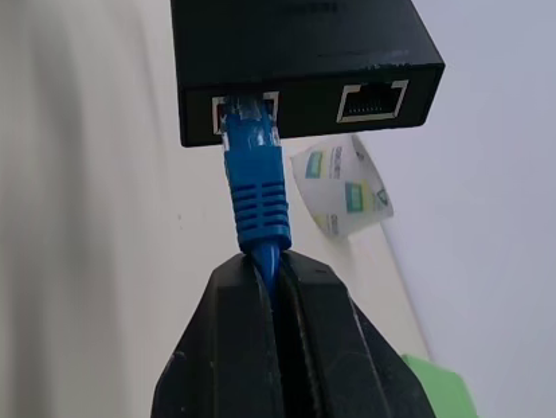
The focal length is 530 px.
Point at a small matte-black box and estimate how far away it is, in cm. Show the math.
Position in the image: (324, 34)
Edges: (176, 57), (430, 38)
Size in pixels = sqrt((430 - 176)^2 + (57 - 38)^2) = 255 px
True size ≈ 5.7 cm
Depth = focal length * true size / size in pixels = 530 * 5.7 / 255 = 11.8 cm
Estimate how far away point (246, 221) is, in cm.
9.8
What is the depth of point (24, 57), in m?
0.232
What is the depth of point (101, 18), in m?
0.317
